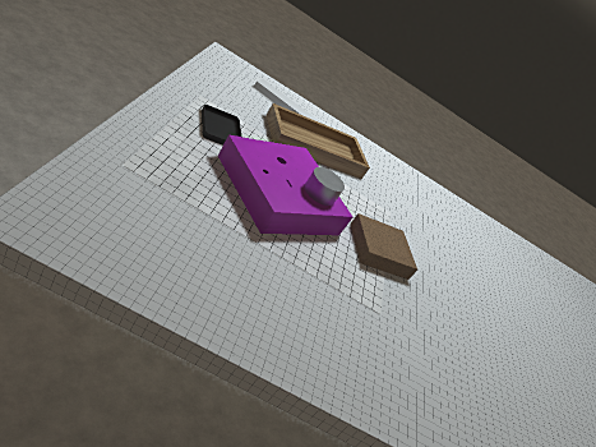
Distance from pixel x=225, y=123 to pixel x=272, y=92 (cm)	20.1
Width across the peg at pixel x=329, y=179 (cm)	5.4
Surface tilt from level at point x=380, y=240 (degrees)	0
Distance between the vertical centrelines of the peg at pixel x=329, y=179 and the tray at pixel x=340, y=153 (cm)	22.8
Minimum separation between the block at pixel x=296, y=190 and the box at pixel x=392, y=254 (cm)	2.8
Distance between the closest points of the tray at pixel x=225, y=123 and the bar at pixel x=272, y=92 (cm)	17.1
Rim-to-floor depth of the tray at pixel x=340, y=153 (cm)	2.0
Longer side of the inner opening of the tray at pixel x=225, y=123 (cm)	8.6
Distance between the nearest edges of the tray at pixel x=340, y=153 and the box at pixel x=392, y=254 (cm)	16.0
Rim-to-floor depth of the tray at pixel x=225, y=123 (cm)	0.9
